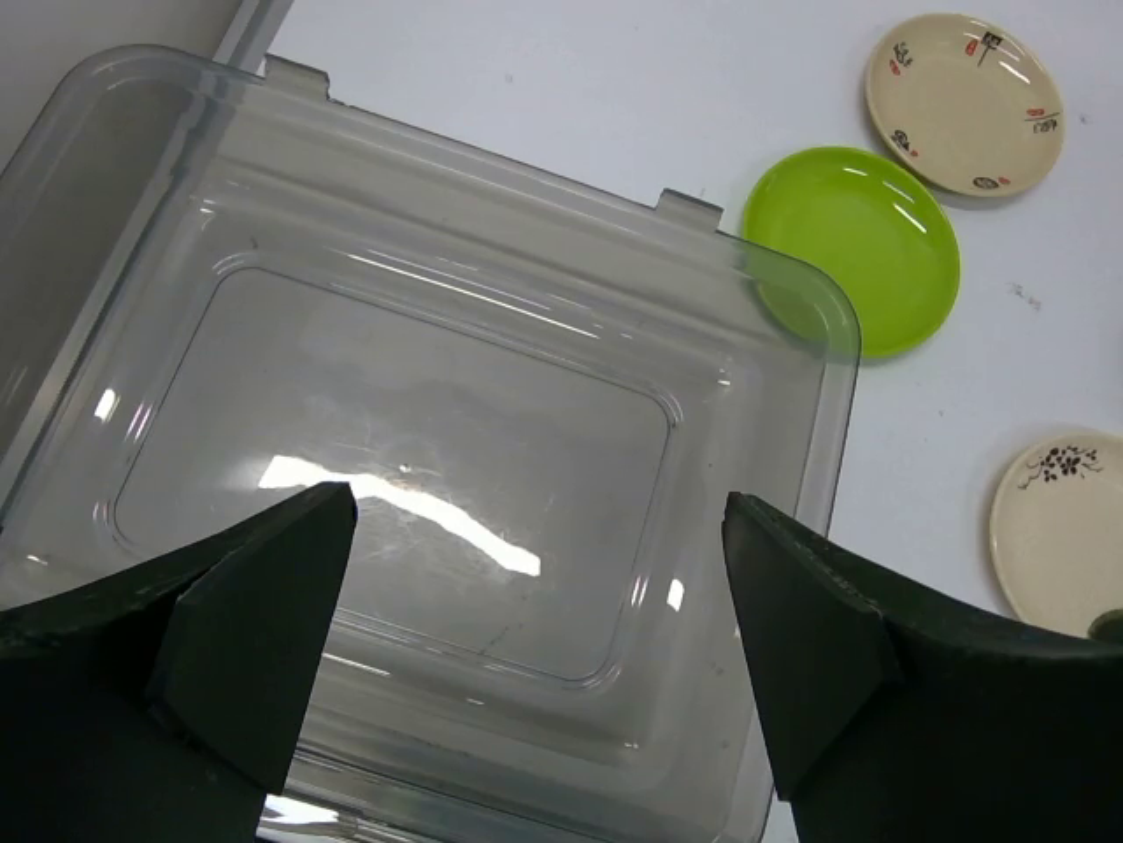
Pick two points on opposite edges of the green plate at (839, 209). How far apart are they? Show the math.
Actual size ≈ 15.0 cm
Edges: (782, 160), (943, 319)
Size in pixels = √((943 - 782)² + (319 - 160)²) = 226 px
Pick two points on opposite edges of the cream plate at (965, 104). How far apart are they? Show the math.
Actual size ≈ 15.2 cm
Edges: (891, 31), (1039, 178)
Size in pixels = √((1039 - 891)² + (178 - 31)²) = 209 px
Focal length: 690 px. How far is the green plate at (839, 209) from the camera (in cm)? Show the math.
Depth = focal length · actual size / size in pixels = 690 · 15.0 / 226 = 45.8 cm
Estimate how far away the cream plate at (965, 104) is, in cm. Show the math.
Depth = focal length · actual size / size in pixels = 690 · 15.2 / 209 = 50.2 cm
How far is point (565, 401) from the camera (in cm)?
41.8
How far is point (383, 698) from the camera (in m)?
0.368
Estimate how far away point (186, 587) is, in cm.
8.9
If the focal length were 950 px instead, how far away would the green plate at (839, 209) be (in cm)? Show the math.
Depth = focal length · actual size / size in pixels = 950 · 15.0 / 226 = 63.1 cm
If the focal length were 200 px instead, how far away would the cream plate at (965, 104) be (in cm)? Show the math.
Depth = focal length · actual size / size in pixels = 200 · 15.2 / 209 = 14.5 cm
